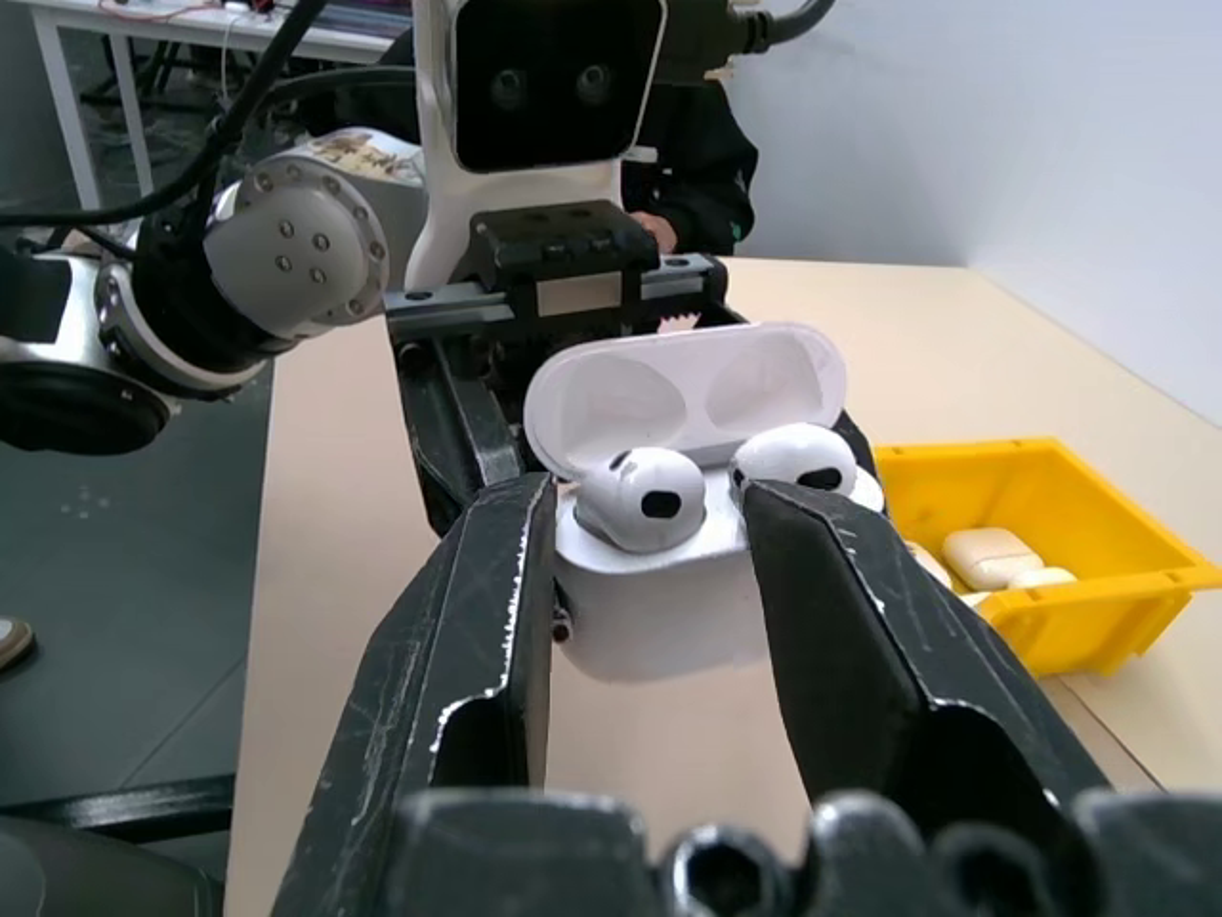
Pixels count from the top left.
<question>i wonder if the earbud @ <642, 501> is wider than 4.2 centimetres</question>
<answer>No.</answer>
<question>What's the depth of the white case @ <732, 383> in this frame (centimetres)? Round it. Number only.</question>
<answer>13</answer>
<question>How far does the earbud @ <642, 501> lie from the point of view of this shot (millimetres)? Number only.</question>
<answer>107</answer>
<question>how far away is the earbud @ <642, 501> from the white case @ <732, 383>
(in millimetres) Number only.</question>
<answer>32</answer>
